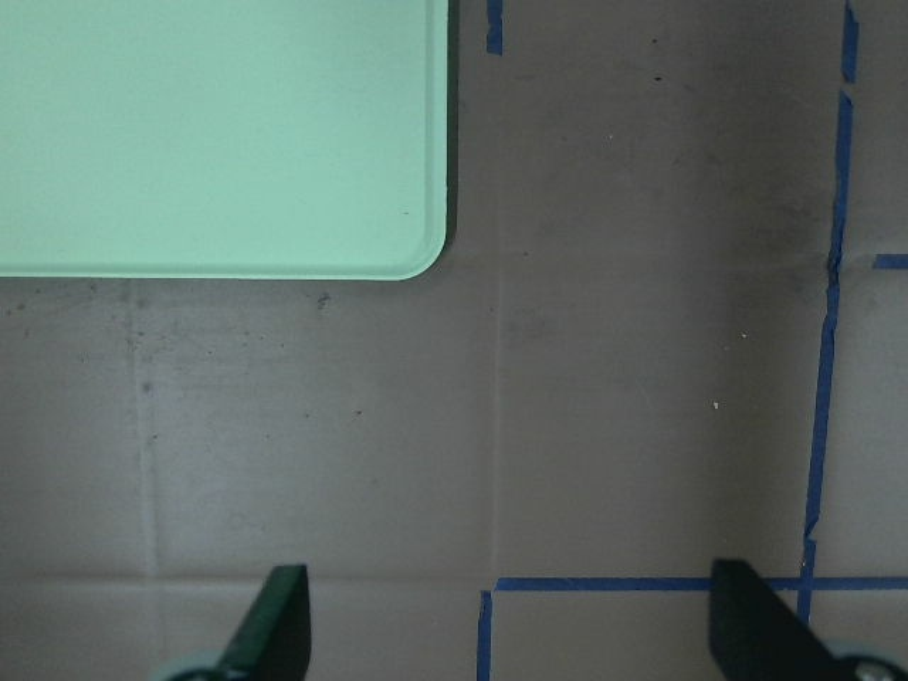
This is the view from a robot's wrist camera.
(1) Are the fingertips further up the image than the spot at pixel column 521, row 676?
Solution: Yes.
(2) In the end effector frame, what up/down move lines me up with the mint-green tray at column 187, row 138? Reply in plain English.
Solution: You need 16.3 centimeters up.
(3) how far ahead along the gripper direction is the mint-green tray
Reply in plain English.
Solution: Looks like 28.9 centimeters.
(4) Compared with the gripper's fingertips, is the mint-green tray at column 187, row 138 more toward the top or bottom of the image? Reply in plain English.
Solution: The mint-green tray at column 187, row 138 is nearer the top of the image than the gripper's fingertips.
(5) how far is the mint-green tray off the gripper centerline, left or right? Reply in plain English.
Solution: 19.2 centimeters left, approximately.
